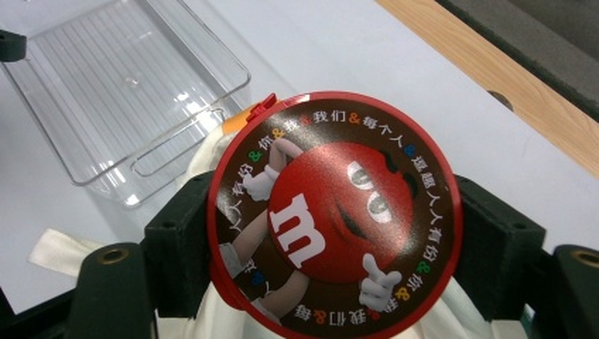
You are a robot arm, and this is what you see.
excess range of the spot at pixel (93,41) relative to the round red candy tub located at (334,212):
28.1 cm
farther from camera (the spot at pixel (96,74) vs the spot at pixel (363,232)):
the spot at pixel (96,74)
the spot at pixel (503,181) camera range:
31.8 cm
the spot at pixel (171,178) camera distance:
29.7 cm
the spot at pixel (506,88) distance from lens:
39.0 cm
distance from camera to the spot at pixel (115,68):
34.1 cm
